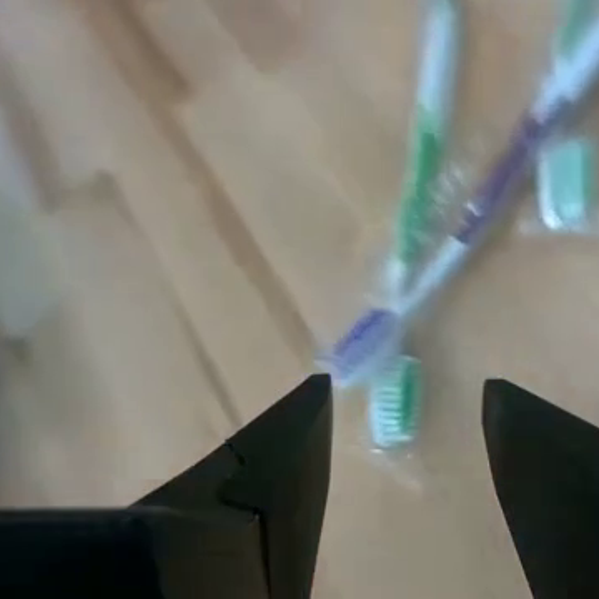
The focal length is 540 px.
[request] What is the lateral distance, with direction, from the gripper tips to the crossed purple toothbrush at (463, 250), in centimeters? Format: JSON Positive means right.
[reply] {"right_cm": 2.8}
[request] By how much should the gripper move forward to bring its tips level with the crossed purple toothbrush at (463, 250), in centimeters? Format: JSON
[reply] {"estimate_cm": 9.9}
